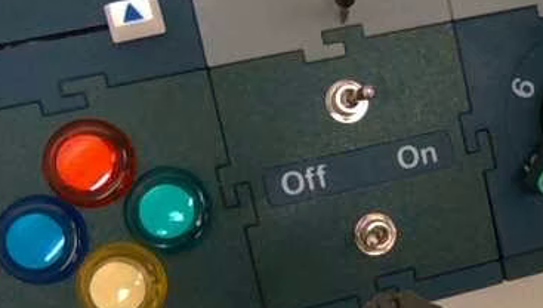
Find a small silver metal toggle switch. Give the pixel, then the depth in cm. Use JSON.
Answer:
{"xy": [376, 234], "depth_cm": 25.3}

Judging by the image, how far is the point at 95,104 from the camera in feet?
0.826

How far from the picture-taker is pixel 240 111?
0.254 metres

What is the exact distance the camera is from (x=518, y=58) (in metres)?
0.260

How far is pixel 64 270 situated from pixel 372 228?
11.7 centimetres

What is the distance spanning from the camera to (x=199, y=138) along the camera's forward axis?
0.253 meters

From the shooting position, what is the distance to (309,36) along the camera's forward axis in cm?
25.6

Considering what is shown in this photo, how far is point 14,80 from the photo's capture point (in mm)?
251

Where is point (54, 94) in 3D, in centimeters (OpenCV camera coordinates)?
(-7.9, -2.1, 25.1)

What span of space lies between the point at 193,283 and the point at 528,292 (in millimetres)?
194

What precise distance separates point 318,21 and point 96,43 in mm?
84

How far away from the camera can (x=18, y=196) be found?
0.249 meters

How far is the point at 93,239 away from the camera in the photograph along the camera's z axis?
9.84 inches

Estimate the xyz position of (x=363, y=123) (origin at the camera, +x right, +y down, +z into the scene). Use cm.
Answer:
(3.7, -1.2, 25.6)

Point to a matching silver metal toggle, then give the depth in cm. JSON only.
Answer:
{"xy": [351, 98], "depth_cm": 25.5}
